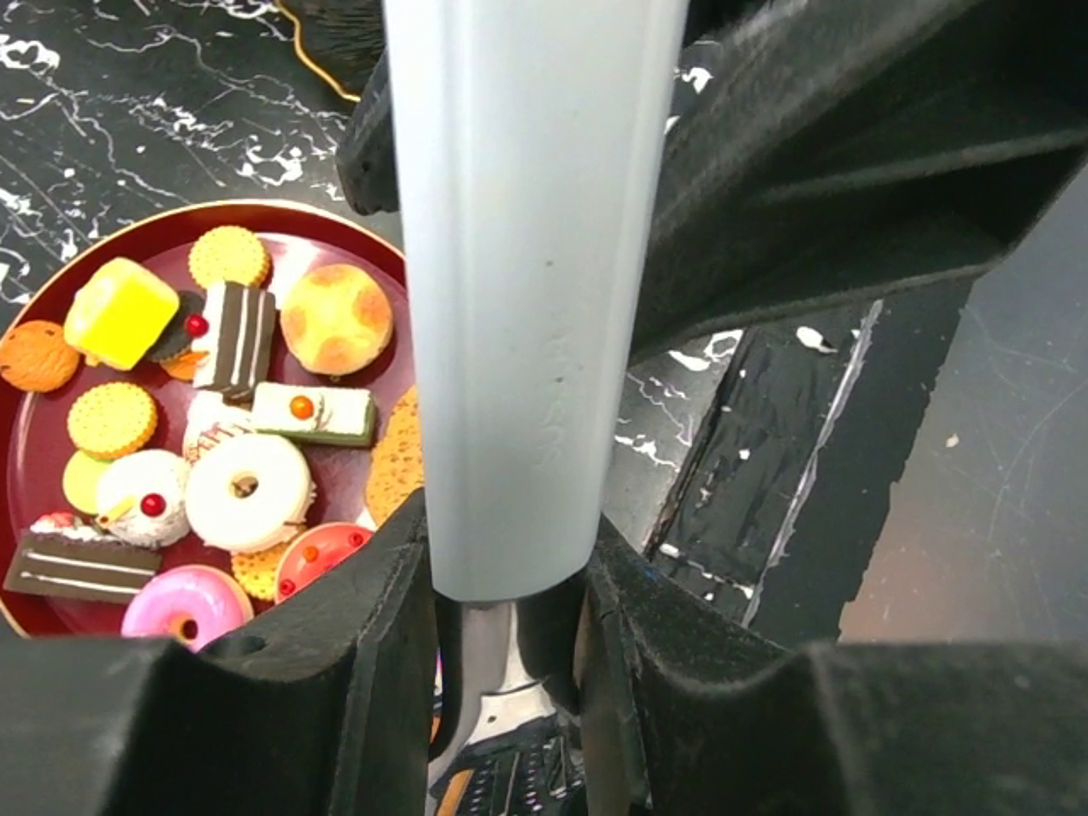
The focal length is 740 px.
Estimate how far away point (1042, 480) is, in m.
0.459
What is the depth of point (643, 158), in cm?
7.2
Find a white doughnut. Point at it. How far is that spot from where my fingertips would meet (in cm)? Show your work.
Where the fingertips would meet: pixel (505, 502), depth ≈ 14.9 cm
White doughnut: pixel (247, 522), depth ≈ 39.8 cm
Forward = object depth - fingertip depth = 39.8 - 14.9 = 24.9 cm
Right of the fingertips ≈ -14.4 cm
Down from the fingertips ≈ 4.1 cm
Straight-line distance = sqrt(forward^2 + right^2 + down^2) = sqrt(24.9^2 + (-14.4)^2 + 4.1^2) = 29.1 cm
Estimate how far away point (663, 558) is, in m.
0.444
